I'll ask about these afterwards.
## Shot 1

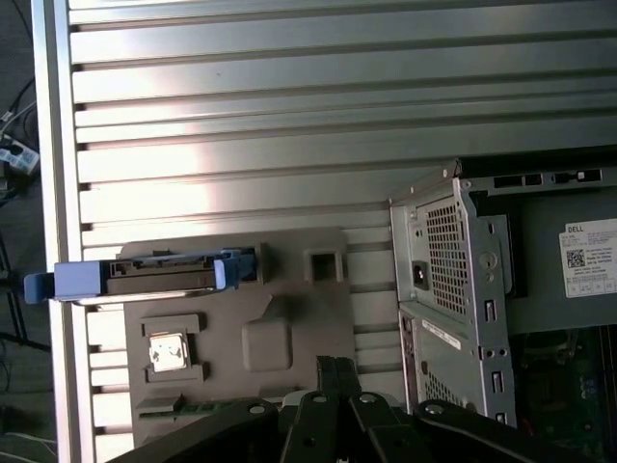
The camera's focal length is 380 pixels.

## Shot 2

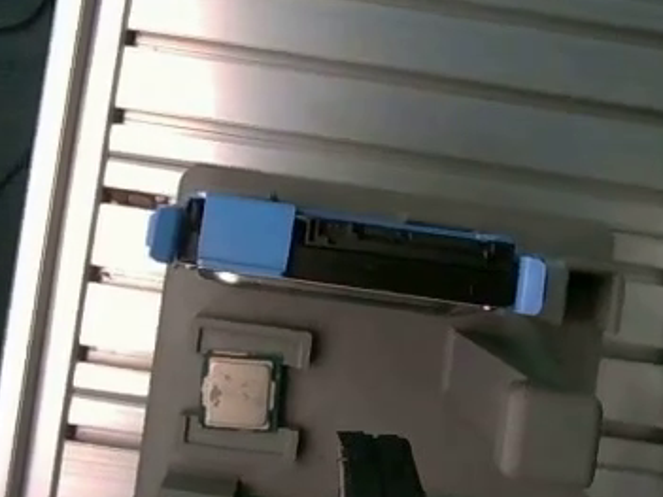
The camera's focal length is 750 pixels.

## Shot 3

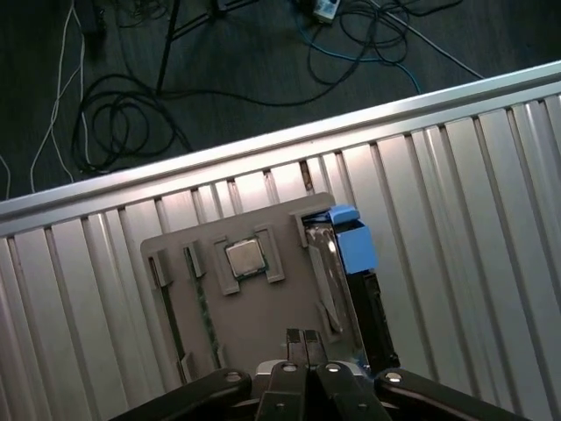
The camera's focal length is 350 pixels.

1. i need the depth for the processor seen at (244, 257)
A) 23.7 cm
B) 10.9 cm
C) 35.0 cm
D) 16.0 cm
C) 35.0 cm
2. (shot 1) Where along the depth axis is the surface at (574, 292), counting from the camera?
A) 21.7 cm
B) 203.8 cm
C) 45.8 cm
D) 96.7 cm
A) 21.7 cm
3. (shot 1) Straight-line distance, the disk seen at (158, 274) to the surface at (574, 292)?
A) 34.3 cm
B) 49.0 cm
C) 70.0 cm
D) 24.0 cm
D) 24.0 cm
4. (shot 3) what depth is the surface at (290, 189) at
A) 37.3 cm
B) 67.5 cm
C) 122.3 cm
A) 37.3 cm
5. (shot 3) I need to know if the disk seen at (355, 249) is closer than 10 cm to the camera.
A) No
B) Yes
A) No
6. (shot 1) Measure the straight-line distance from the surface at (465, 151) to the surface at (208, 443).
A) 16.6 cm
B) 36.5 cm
B) 36.5 cm
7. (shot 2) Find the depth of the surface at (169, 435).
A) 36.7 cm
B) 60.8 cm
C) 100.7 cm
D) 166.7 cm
A) 36.7 cm
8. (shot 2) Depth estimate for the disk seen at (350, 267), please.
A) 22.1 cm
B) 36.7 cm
A) 22.1 cm
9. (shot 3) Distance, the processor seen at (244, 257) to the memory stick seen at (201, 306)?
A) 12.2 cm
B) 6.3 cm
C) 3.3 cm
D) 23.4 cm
B) 6.3 cm
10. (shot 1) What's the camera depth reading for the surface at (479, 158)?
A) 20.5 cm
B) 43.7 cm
A) 20.5 cm
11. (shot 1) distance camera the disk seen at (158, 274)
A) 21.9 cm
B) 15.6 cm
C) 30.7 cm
A) 21.9 cm
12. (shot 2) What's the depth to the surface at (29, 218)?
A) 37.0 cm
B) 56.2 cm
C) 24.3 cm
A) 37.0 cm
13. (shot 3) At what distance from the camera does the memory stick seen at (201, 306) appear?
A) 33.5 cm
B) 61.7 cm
A) 33.5 cm
